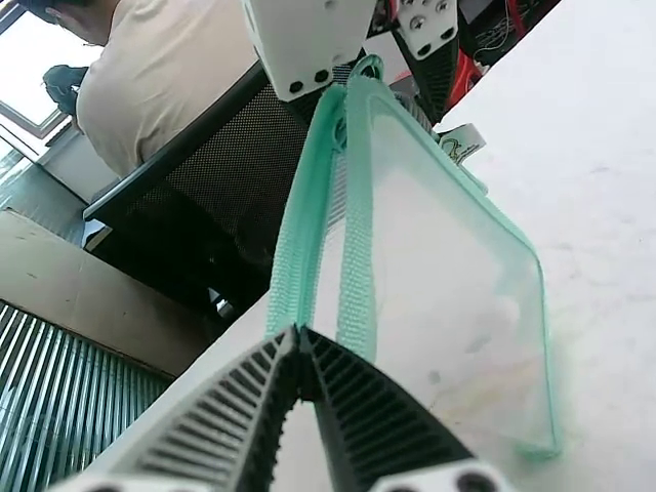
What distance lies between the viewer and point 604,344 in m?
0.236

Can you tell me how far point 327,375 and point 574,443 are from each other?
18.0cm

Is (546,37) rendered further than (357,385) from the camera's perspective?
Yes

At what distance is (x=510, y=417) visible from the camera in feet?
0.797

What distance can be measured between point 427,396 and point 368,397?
0.620 ft

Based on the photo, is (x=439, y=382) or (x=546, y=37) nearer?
(x=439, y=382)

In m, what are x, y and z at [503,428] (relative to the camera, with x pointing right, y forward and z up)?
(0.091, 0.242, -0.095)

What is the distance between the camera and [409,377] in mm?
282

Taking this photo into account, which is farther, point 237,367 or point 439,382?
point 439,382

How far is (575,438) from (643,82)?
23.2 centimetres

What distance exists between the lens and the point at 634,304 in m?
0.236

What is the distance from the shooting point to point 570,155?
0.307 m

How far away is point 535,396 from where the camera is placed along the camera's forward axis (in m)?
0.243

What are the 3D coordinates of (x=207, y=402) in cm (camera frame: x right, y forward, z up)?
(-2.5, 9.5, -3.2)

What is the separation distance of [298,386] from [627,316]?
0.658 feet

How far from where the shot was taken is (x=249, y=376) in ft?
0.335

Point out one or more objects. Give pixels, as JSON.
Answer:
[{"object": "pouch", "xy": [440, 288]}, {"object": "ribbed panel", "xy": [52, 410]}, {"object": "black mesh chair", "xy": [195, 195]}]

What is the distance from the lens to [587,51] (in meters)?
0.342
